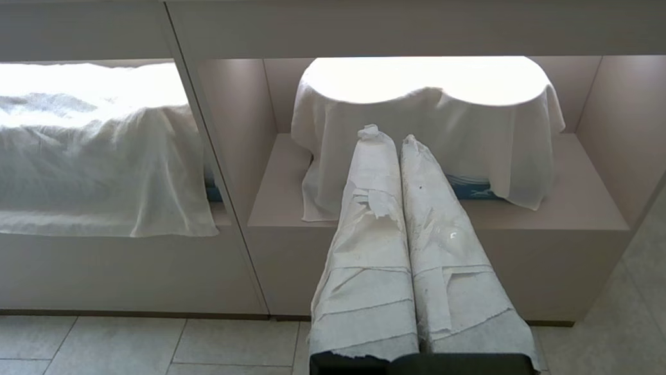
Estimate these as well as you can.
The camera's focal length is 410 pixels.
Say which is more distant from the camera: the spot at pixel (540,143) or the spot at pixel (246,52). The spot at pixel (540,143).
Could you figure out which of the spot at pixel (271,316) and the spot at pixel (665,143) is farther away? The spot at pixel (271,316).
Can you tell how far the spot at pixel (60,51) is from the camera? Roughly 671 millimetres.
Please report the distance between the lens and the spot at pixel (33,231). Roughly 985 millimetres.
